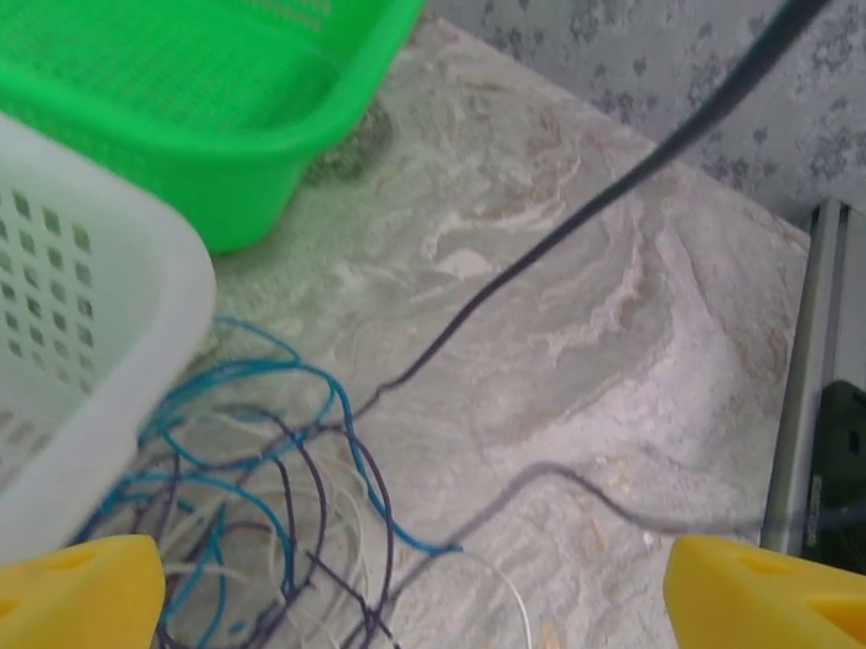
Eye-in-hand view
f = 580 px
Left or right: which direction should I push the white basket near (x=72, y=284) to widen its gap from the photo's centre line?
left

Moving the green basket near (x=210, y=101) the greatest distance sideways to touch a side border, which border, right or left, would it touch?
right

